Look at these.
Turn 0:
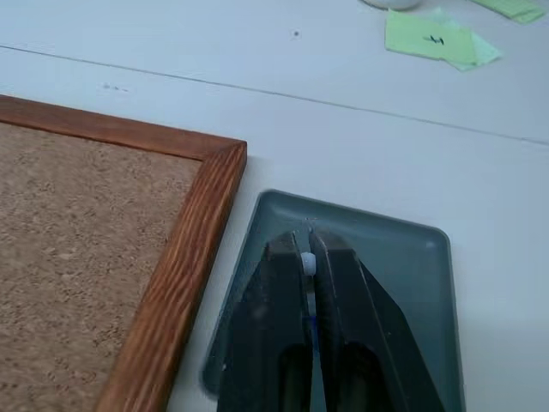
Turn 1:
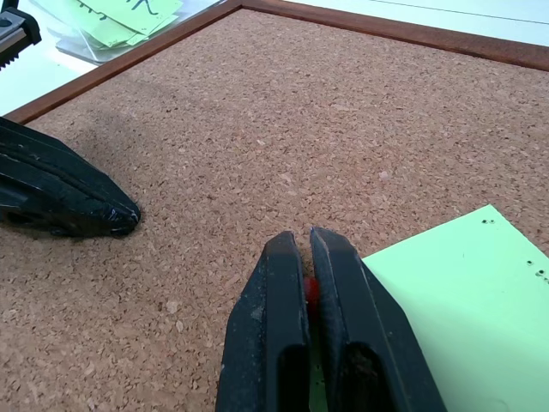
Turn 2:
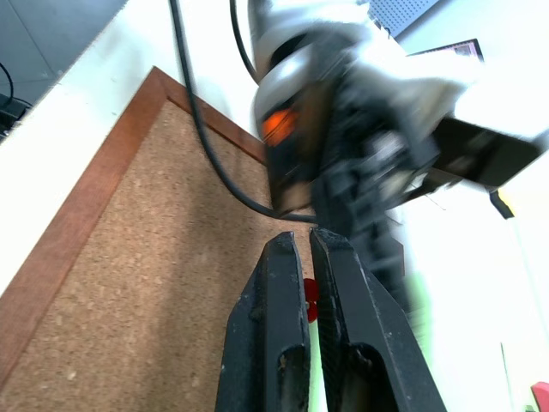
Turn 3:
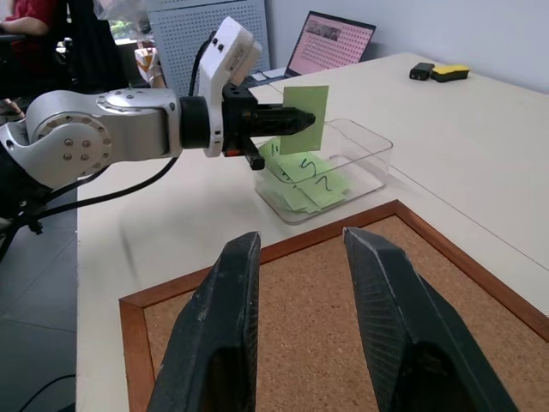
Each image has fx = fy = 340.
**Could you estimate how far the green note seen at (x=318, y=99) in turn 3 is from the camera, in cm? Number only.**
35.8

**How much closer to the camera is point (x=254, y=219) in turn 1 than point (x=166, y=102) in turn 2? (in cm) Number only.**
10.8

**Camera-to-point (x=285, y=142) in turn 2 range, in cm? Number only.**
13.4

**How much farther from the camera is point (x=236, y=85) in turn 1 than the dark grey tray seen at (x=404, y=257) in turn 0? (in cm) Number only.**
2.8

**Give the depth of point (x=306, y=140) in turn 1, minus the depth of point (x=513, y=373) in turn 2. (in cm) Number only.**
-28.6

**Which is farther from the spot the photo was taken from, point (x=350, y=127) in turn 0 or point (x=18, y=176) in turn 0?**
point (x=350, y=127) in turn 0

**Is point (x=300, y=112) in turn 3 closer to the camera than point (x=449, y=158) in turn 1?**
nope

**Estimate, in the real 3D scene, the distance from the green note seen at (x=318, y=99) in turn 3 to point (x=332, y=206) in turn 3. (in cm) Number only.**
11.7

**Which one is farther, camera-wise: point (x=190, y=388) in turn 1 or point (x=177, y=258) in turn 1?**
point (x=177, y=258) in turn 1

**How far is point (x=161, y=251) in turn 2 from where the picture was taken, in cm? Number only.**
18.1

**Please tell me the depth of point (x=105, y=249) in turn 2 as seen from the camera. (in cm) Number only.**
16.3

